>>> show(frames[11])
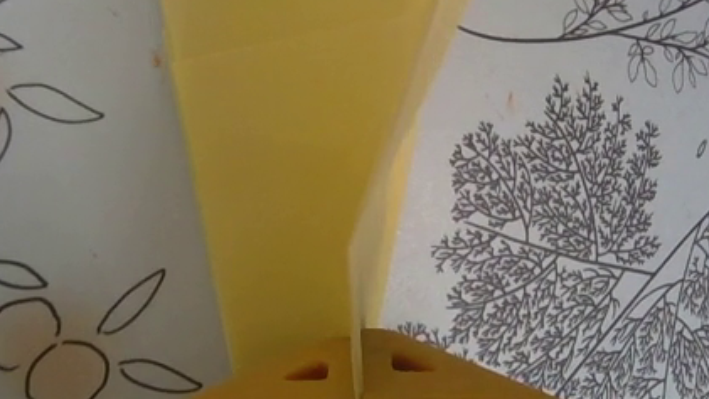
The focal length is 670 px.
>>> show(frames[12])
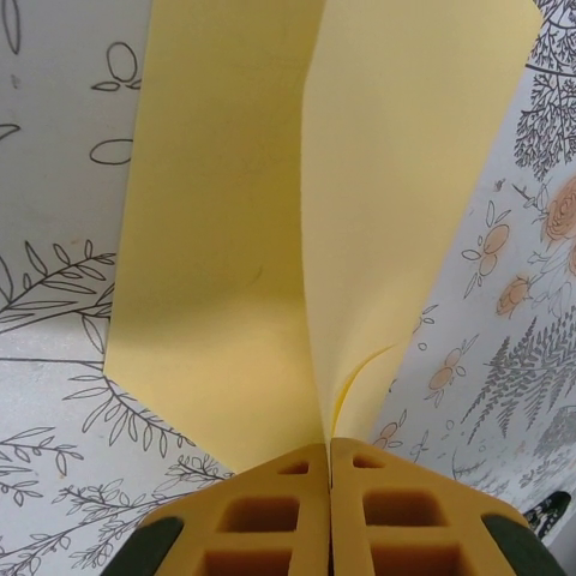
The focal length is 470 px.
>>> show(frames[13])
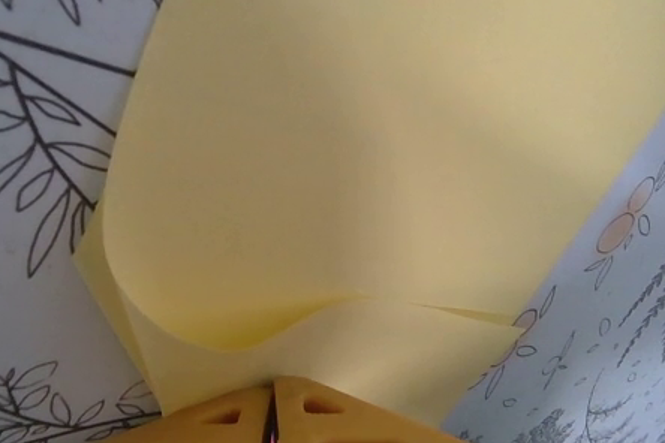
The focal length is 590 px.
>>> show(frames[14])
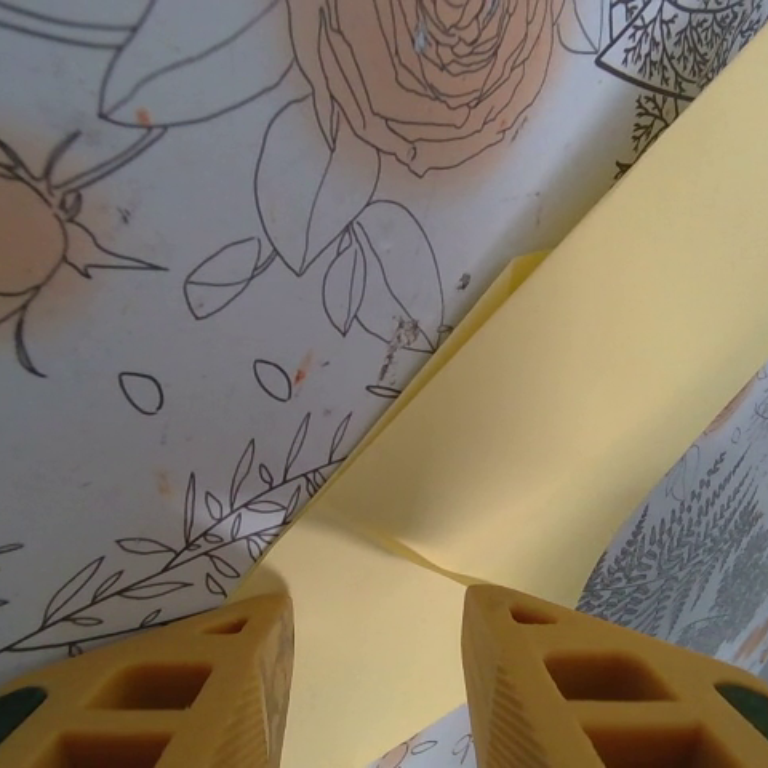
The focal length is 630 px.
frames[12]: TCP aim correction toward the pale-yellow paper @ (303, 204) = left by 6 millimeters, then up by 43 millimeters
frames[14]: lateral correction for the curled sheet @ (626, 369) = right
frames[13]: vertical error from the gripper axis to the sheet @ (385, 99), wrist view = up by 50 millimeters
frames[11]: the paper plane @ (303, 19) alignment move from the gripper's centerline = left by 8 millimeters, then up by 46 millimeters
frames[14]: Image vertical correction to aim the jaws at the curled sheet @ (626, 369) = up
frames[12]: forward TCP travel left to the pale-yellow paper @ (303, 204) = 33 millimeters
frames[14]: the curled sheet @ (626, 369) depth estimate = 123 millimeters
